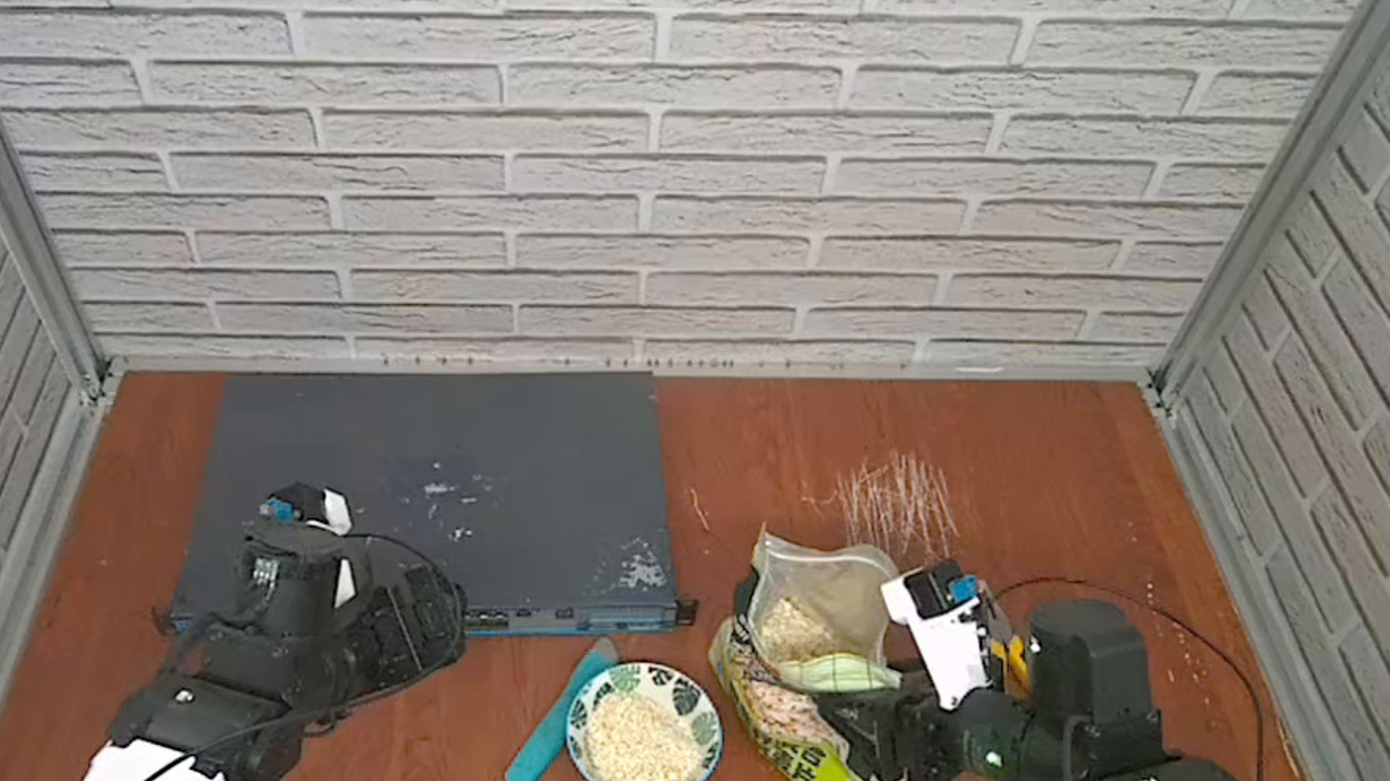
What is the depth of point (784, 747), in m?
0.900
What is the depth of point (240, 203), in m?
1.115
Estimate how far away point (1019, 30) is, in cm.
97.3
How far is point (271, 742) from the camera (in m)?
0.595
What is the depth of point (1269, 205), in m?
1.076
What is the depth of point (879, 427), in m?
1.187
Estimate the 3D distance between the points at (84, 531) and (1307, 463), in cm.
115.7
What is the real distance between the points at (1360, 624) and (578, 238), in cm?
78.5
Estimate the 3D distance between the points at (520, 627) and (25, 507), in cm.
53.7
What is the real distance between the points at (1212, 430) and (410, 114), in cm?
89.4
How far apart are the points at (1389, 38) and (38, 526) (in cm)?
129.5
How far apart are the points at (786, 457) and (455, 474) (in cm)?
33.6
